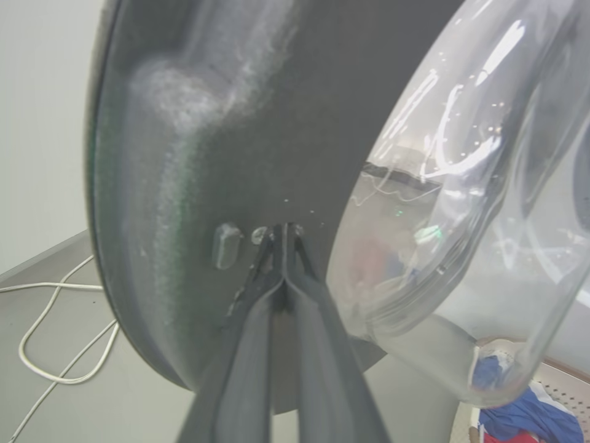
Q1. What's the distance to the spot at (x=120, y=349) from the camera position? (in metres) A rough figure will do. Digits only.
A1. 0.62

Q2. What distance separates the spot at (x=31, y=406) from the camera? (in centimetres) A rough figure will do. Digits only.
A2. 54

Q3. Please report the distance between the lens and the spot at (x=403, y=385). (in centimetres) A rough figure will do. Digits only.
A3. 58

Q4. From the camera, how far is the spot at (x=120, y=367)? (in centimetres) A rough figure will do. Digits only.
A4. 59

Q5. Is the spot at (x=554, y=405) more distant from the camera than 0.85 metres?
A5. No

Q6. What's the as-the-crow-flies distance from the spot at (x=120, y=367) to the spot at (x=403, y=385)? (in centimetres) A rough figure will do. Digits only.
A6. 55

